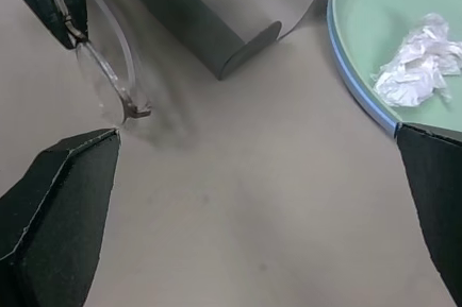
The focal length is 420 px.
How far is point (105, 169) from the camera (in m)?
0.096
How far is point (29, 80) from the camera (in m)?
0.233
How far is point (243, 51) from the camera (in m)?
0.252
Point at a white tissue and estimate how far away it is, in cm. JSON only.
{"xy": [426, 56], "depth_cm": 27.7}
